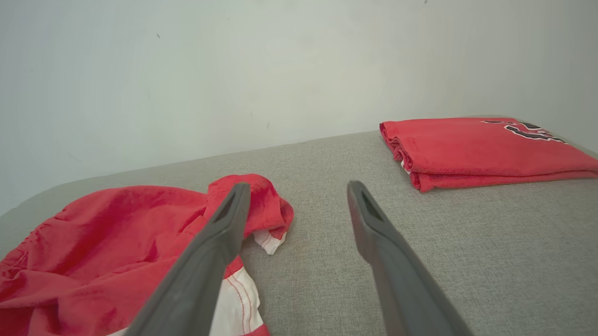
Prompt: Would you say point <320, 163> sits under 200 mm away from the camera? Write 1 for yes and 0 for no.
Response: 0

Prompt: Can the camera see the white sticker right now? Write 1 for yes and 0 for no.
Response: 0

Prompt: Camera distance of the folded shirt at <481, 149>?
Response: Roughly 271 mm.

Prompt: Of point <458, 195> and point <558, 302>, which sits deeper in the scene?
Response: Point <458, 195>.

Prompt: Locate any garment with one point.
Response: <87, 248>

